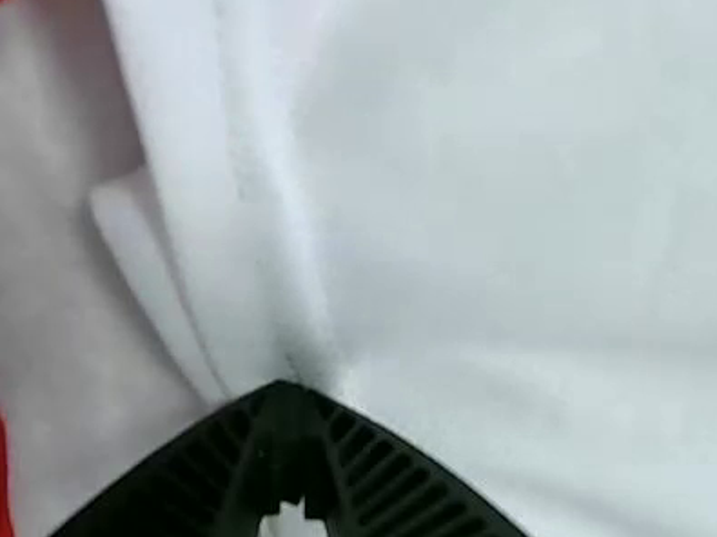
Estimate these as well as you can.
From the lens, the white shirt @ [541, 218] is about 11.1 centimetres away.
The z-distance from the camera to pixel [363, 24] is 10.1 centimetres.
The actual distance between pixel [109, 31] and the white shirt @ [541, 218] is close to 6.0 centimetres.
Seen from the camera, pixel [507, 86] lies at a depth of 10.4 centimetres.
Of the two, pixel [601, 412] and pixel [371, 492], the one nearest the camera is pixel [371, 492].
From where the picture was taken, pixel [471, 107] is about 10.5 centimetres away.
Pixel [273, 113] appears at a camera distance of 10.4 centimetres.
